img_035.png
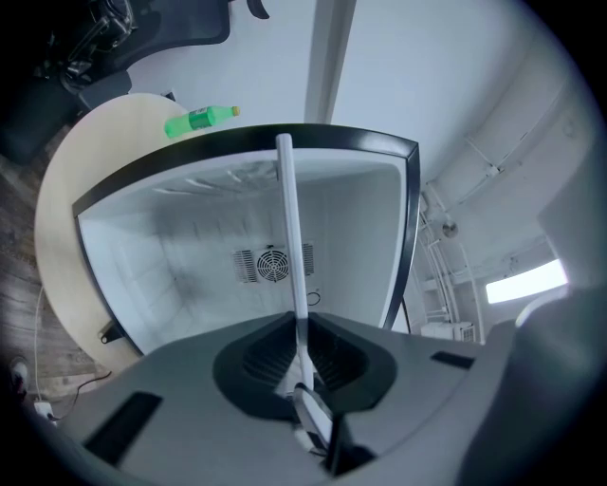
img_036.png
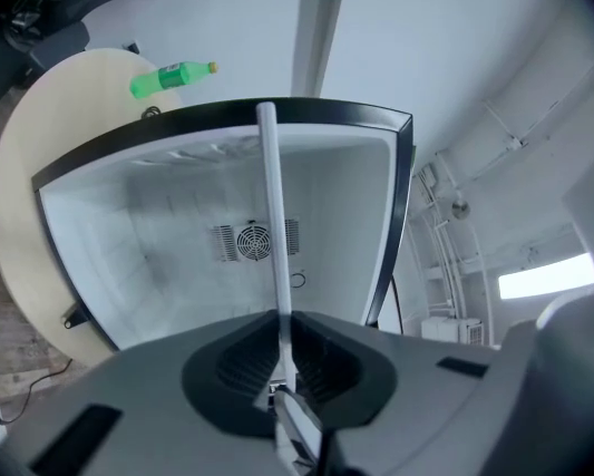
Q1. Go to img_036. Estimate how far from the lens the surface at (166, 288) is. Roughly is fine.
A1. around 14 in

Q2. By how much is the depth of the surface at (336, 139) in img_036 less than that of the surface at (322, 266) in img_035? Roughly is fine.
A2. 9 in

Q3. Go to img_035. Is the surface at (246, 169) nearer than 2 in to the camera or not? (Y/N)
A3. N

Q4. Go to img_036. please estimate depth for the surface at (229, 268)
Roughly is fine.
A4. around 15 in

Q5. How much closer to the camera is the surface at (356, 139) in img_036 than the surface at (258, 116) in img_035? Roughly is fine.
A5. 21 in

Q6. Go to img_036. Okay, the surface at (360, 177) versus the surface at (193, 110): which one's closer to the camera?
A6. the surface at (193, 110)

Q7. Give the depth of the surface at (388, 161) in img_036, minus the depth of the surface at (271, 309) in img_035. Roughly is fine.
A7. -9 in

